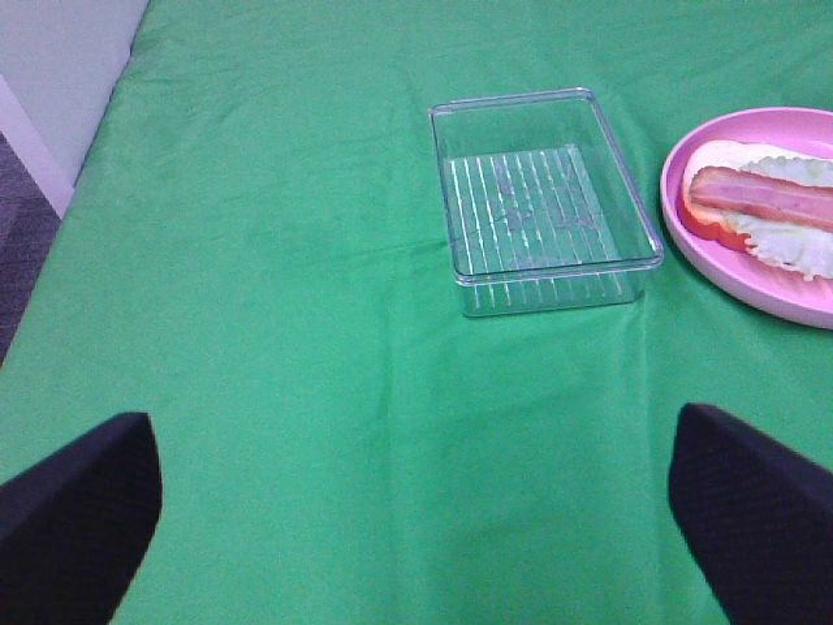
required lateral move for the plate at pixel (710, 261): Right
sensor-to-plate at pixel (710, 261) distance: 17 inches
